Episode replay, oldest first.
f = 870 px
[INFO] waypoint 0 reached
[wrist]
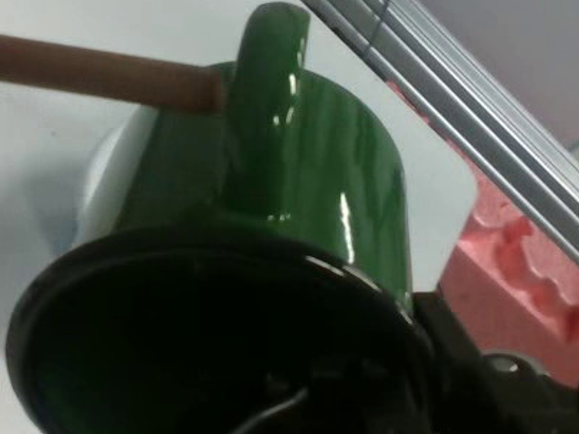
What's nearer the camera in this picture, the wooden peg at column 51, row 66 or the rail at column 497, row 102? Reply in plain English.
The wooden peg is closer.
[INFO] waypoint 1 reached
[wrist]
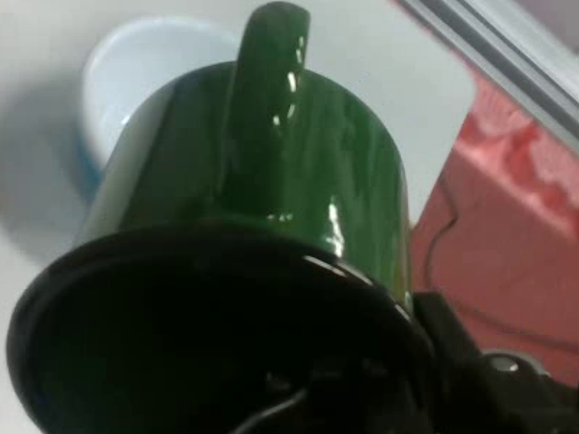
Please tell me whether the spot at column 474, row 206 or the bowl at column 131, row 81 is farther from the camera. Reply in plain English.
The spot at column 474, row 206.
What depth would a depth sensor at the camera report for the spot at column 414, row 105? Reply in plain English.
I'd say 27.5 inches.
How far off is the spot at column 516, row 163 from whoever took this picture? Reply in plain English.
The camera is 44.5 inches from the spot at column 516, row 163.
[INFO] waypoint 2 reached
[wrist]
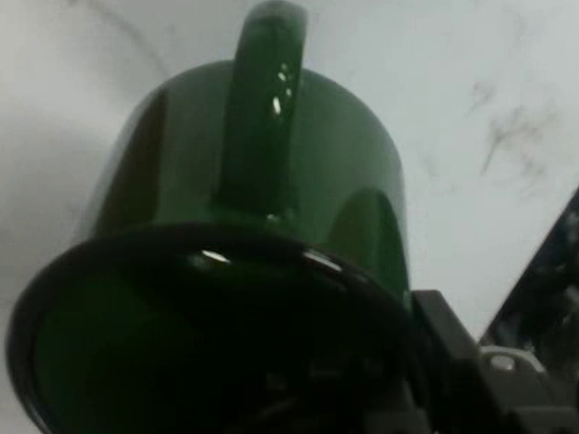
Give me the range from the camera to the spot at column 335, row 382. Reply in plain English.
Roughly 5.5 inches from the viewpoint.
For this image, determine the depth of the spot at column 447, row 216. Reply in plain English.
It's about 13.8 inches away.
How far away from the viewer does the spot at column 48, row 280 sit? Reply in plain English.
Maybe 5.7 inches.
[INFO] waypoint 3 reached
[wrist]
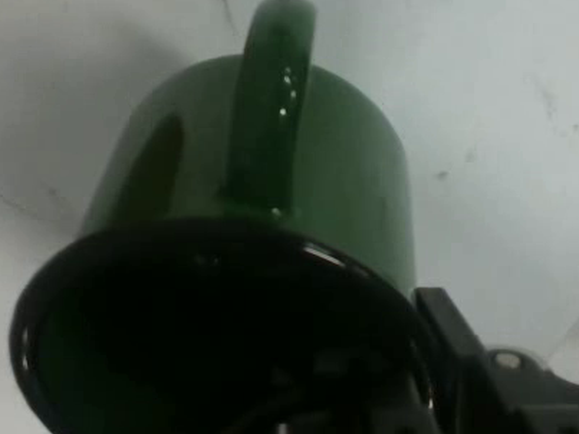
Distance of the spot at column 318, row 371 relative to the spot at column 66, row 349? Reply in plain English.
Somewhere around 2.3 inches.
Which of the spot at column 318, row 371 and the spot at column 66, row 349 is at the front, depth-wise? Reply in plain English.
The spot at column 318, row 371 is closest.
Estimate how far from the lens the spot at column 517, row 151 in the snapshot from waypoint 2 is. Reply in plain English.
Looks like 13.7 inches.
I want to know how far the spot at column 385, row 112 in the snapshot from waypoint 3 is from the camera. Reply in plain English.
The depth is 11.4 inches.
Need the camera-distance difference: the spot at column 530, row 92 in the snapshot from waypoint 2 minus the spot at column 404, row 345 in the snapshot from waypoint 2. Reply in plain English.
Estimated 7.7 inches.
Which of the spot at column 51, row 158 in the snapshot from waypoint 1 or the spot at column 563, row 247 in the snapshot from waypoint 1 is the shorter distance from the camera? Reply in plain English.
The spot at column 51, row 158 in the snapshot from waypoint 1 is in front.
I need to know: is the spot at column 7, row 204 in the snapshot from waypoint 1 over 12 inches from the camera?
yes
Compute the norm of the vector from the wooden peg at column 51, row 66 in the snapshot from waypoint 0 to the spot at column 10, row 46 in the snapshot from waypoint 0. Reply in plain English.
They're about 0.4 inches apart.
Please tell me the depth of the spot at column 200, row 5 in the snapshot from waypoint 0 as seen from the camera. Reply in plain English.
Approximately 25.7 inches.
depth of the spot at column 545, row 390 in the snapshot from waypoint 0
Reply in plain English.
About 5.2 inches.
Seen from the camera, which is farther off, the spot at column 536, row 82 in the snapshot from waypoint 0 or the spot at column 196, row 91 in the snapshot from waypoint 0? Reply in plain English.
The farther one is the spot at column 536, row 82 in the snapshot from waypoint 0.
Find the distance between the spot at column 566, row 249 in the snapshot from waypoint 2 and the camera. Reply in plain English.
About 26.9 inches.
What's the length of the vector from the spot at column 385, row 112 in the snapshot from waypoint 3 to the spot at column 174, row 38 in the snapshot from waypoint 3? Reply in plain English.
roughly 2.9 inches
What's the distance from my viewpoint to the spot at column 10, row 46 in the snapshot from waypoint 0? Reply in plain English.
The depth is 6.7 inches.
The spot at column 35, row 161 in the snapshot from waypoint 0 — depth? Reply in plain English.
Its depth is about 19.9 inches.
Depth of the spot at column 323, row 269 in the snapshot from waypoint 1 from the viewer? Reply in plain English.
Somewhere near 5.4 inches.
